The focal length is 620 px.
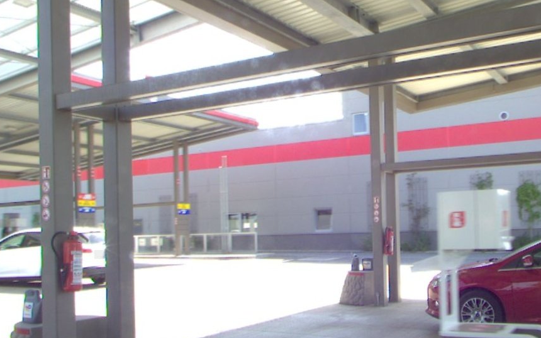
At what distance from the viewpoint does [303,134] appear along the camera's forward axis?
35574 mm

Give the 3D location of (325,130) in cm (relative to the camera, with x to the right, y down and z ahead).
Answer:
(318, -206, 3485)

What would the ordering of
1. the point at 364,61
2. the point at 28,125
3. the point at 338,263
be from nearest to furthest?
1. the point at 364,61
2. the point at 338,263
3. the point at 28,125

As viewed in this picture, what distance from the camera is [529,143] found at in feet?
93.7

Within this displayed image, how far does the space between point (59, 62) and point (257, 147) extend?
31.8m

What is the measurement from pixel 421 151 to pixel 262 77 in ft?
92.8

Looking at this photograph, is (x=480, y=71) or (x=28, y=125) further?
(x=28, y=125)

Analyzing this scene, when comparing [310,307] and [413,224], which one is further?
[413,224]

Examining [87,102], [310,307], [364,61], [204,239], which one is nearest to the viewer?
[364,61]

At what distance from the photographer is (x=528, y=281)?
294 inches

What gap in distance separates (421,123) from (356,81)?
28.0 m

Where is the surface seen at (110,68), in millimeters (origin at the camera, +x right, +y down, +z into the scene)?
(-1514, -918, 6164)

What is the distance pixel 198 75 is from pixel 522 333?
6.02 metres

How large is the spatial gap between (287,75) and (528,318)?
505cm

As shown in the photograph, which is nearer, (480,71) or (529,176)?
(480,71)

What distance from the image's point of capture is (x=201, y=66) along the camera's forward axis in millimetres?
4579

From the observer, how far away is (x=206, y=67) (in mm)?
4643

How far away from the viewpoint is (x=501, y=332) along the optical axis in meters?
7.99

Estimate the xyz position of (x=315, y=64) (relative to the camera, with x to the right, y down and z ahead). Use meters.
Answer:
(0.31, -0.66, 4.12)

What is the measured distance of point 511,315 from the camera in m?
7.54

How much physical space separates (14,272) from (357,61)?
47.7 ft

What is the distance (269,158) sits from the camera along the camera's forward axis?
3677 cm

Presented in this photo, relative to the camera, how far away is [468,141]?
30.2m
